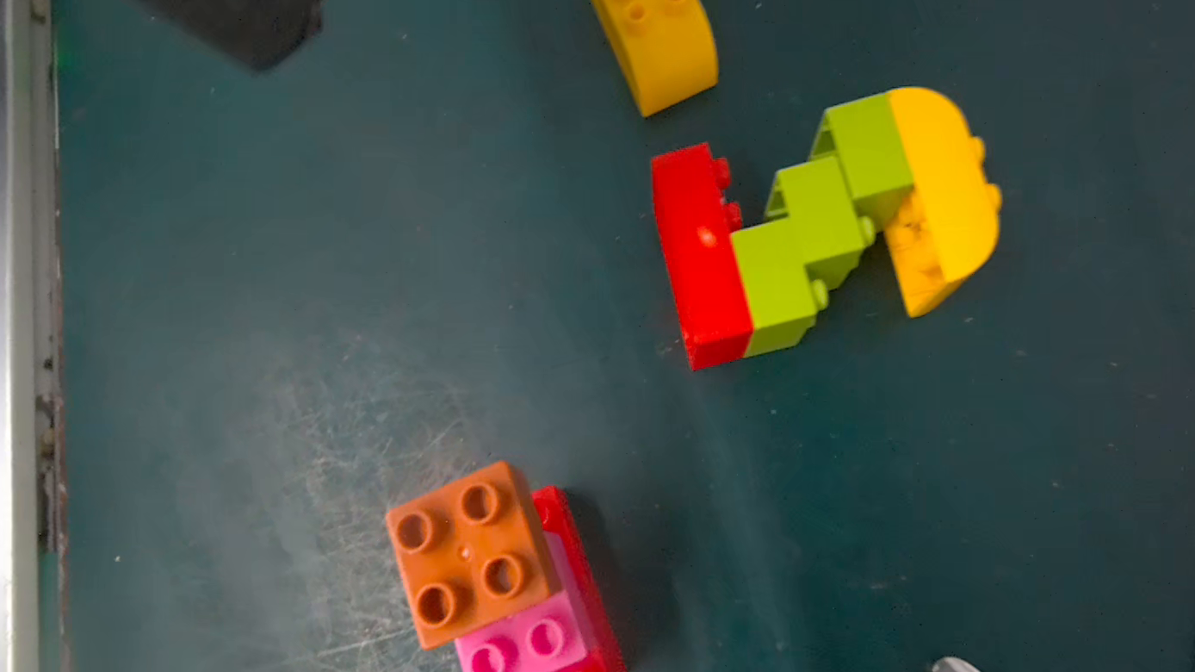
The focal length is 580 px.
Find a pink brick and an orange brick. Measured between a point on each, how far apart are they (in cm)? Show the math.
Pink brick: pixel (523, 648), depth ≈ 14.5 cm
Orange brick: pixel (471, 550), depth ≈ 13.5 cm
Gap across the image ≈ 2.7 cm
Depth gap = 14.5 - 13.5 = 1.0 cm
Straight-line distance = √(gap across the image² + depth gap²) = √(2.7² + 1.0²) = 2.9 cm
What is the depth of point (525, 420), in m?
0.219
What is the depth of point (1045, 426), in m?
0.193
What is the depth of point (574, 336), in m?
0.223
